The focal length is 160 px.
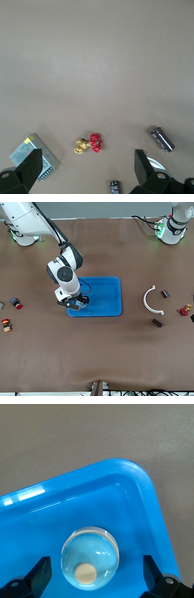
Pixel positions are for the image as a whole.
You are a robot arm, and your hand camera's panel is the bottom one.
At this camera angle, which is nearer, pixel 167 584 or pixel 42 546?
pixel 167 584

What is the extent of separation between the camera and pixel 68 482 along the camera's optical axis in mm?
148

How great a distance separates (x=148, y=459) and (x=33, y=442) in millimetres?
130

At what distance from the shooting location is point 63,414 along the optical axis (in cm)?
17.4

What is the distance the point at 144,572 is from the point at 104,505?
79 millimetres

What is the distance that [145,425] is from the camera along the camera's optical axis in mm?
166

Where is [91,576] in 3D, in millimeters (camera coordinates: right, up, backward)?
(-5, -69, -143)

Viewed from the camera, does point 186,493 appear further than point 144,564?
Yes

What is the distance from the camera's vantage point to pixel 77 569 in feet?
0.47

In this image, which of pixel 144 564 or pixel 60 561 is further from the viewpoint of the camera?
pixel 60 561

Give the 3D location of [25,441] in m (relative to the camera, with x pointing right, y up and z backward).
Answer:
(-0.080, 0.067, -0.181)

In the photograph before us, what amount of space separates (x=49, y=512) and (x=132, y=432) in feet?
0.43

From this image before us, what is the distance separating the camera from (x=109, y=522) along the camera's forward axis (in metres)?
0.18

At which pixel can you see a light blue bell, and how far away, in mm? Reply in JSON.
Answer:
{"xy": [89, 557], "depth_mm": 147}

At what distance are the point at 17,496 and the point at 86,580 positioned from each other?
0.10 m

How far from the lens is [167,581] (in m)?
0.10

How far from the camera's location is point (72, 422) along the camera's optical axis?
0.570 ft

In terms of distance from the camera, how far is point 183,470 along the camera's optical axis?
0.548 ft
